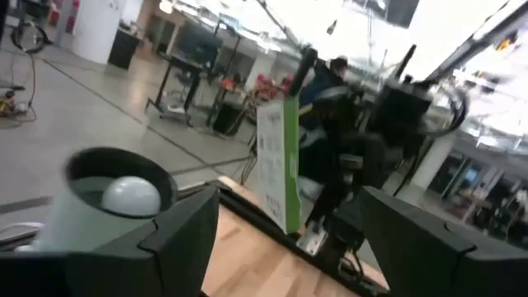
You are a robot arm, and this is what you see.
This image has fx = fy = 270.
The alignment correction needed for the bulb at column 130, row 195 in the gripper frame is 15.1 cm to the left and 8.1 cm down.
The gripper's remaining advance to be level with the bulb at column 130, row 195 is 14.6 cm.
